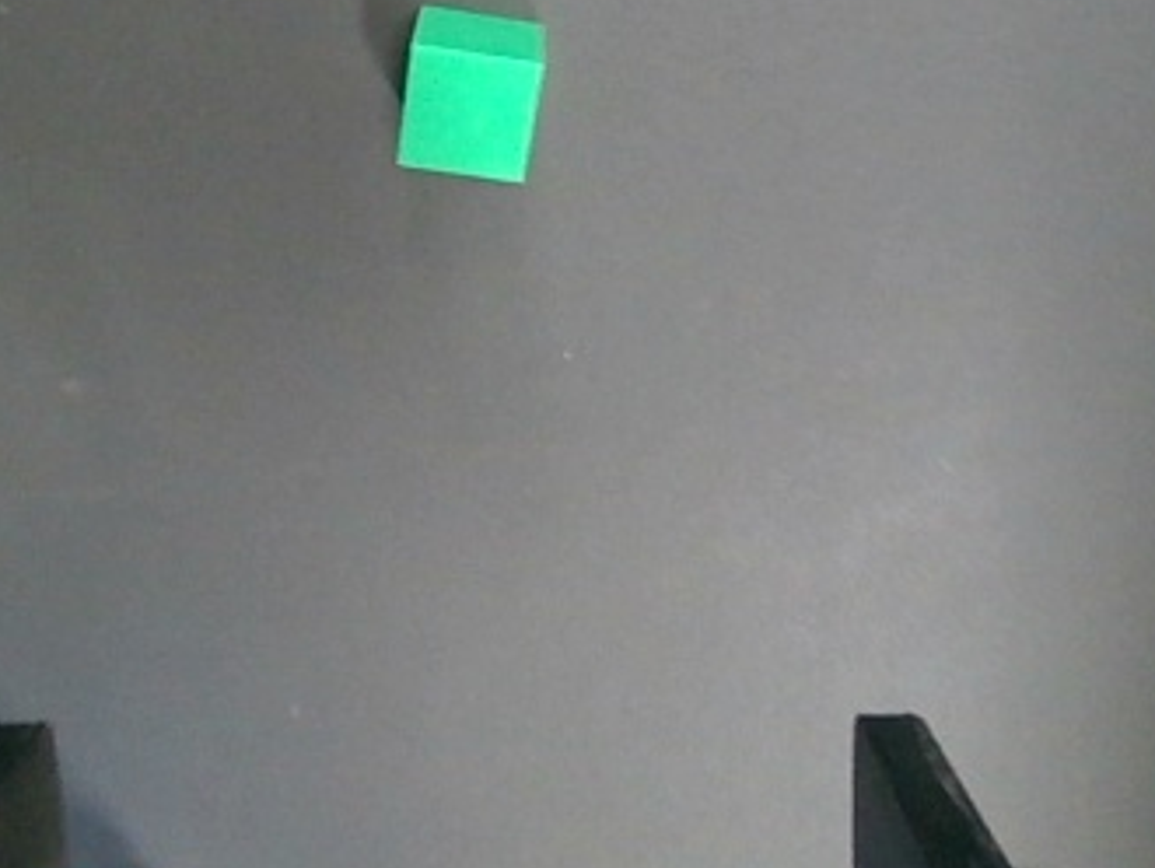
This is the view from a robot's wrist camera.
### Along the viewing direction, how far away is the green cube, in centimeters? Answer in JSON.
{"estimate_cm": 36}

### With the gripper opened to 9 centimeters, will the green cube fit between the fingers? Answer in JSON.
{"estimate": true}

